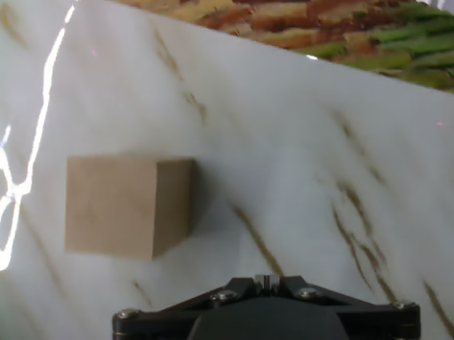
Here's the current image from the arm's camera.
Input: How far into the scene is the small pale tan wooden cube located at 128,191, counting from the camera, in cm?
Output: Close to 26.1 centimetres.
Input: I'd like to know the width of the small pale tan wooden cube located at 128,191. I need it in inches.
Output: About 3.1 inches, judging by the image.
